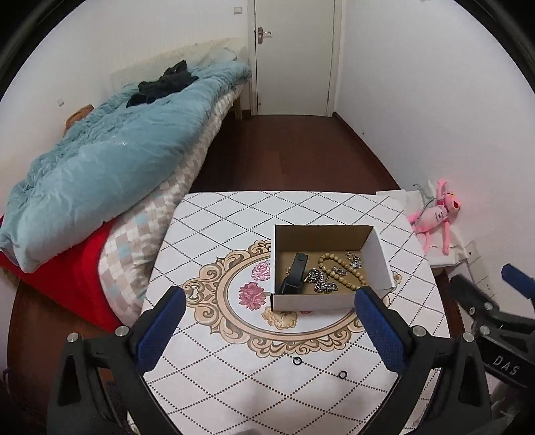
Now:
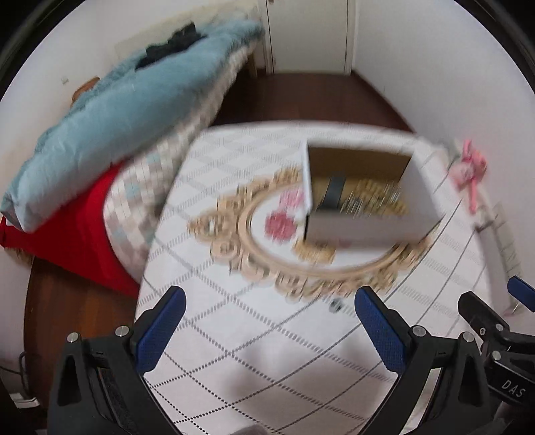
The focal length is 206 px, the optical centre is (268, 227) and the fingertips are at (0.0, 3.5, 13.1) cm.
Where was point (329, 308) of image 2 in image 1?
[292, 362]
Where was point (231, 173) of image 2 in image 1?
[211, 239]
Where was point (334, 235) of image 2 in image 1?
[295, 307]
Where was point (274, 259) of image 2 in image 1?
[246, 324]
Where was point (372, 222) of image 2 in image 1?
[328, 296]
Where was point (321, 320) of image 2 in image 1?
[286, 371]
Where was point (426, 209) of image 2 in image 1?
[380, 279]
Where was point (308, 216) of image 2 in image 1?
[271, 296]
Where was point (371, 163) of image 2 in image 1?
[334, 236]
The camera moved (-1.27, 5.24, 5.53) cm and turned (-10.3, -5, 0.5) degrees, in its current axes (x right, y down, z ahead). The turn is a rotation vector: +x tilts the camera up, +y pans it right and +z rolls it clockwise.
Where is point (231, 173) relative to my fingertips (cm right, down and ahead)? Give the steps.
Same point in image 1: (211, 239)
Lens distortion: too large to triangulate
Estimated depth ≈ 34.0 cm
Right of the camera ≈ -6.4 cm
Down from the camera ≈ -9.3 cm
From the fingertips = (right, down, depth) - fingertips = (-6.4, -9.3, 34.0) - (0.0, 3.5, 13.1) = (-6.4, -12.8, 20.9) cm
Between the fingers? no
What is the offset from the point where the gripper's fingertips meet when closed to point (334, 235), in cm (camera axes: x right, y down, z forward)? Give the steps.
Same point in image 1: (295, 307)
Lens distortion: too large to triangulate
Estimated depth ≈ 23.8 cm
Right of the camera ≈ 7.9 cm
Down from the camera ≈ 0.9 cm
From the fingertips = (right, down, depth) - fingertips = (7.9, 0.9, 23.8) - (0.0, 3.5, 13.1) = (7.9, -2.6, 10.7) cm
Between the fingers? no
